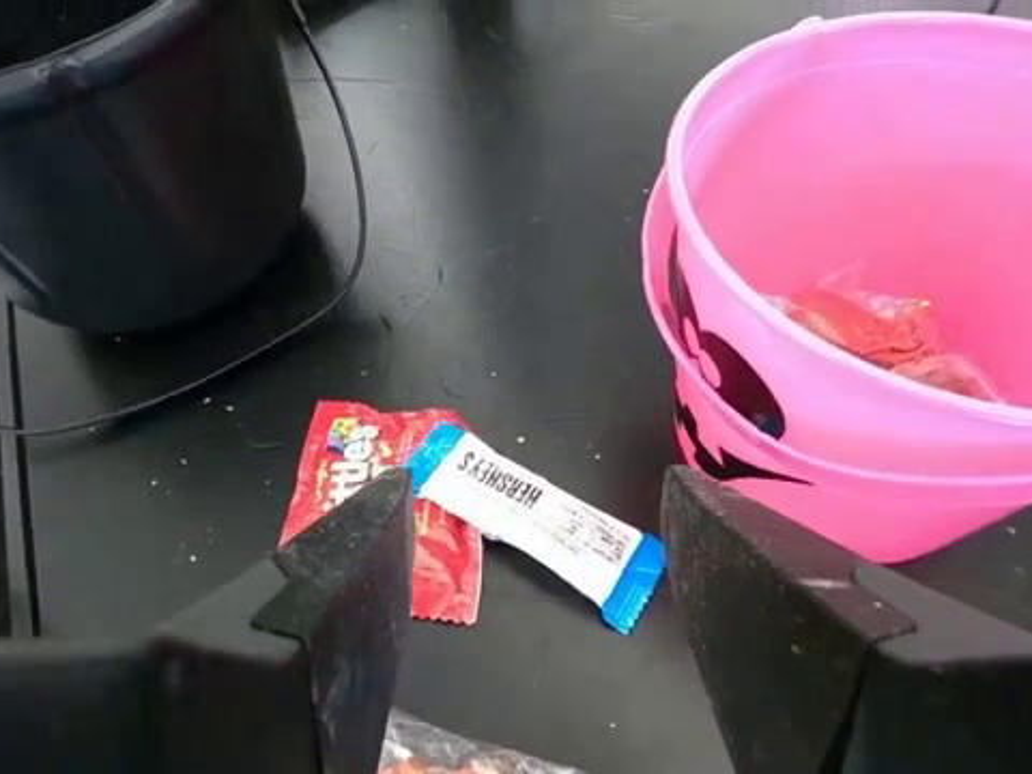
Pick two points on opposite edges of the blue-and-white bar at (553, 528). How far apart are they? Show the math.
True size: about 9.4 cm
Opposite edges: (424, 442), (651, 594)
Size in pixels = sqrt((651 - 424)^2 + (594 - 442)^2) = 273 px
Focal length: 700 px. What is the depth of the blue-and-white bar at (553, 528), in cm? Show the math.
Depth = focal length * true size / size in pixels = 700 * 9.4 / 273 = 24.1 cm
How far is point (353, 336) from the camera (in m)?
0.309
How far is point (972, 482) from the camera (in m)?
0.147
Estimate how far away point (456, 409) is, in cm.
28.2
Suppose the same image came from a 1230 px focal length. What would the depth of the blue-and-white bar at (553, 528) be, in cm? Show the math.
Depth = focal length * true size / size in pixels = 1230 * 9.4 / 273 = 42.4 cm
